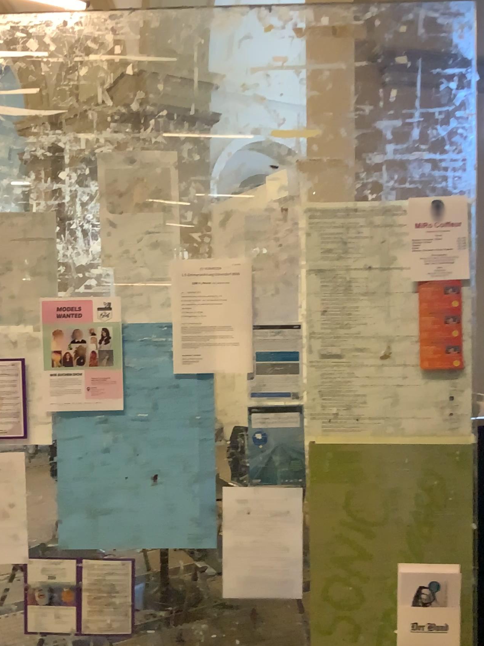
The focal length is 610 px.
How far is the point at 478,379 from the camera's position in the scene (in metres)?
1.65

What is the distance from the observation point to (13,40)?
5.23 ft

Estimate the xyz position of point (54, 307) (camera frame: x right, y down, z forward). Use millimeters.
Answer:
(-491, -40, 1585)

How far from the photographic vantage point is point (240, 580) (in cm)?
162

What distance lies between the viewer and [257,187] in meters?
1.60

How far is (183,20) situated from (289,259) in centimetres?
68

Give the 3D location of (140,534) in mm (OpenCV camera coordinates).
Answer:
(-273, 566, 1620)

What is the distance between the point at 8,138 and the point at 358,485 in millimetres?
1312

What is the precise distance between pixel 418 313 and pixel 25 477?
1130 millimetres

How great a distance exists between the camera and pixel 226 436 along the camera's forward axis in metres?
1.61

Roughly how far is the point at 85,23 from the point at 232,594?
1.55m

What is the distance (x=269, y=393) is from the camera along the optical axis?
5.25 ft

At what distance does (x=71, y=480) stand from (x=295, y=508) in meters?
0.60

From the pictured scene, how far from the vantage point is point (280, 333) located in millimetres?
1594

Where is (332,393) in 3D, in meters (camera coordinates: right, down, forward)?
(0.24, 0.19, 1.60)

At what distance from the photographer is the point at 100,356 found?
1585 mm

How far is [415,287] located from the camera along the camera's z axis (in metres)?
1.58

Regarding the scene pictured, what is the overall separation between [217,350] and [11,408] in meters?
0.57
